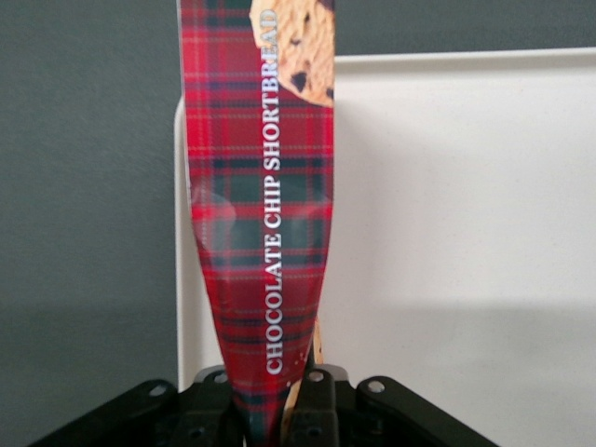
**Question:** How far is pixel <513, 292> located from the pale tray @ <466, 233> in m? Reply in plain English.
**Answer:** Looks like 0.041m.

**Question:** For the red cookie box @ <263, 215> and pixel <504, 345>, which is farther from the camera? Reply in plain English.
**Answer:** pixel <504, 345>

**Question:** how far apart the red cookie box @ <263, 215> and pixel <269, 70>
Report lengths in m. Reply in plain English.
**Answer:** 0.034m

